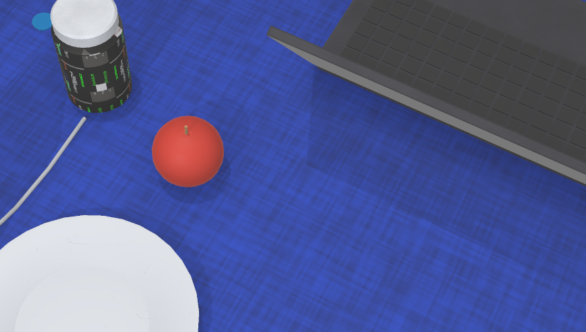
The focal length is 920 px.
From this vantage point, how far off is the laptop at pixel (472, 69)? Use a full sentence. In camera coordinates, the laptop at pixel (472, 69) has a depth of 88.2 centimeters.
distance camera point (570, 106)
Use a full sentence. Point (570, 106) sits 86.5 centimeters from the camera.
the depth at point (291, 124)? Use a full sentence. In this image, the depth of point (291, 124) is roughly 85.4 centimeters.
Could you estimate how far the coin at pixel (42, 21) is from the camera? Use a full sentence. The coin at pixel (42, 21) sits 89.9 centimeters from the camera.
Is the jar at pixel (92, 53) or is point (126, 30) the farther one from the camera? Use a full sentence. Between the jar at pixel (92, 53) and point (126, 30), the greater distance from the camera belongs to point (126, 30).
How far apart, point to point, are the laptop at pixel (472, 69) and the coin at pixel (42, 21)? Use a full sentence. As the crow flies, the laptop at pixel (472, 69) to the coin at pixel (42, 21) is 42.0 centimeters.
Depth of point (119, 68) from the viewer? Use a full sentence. Seen from the camera, point (119, 68) lies at a depth of 80.9 centimeters.
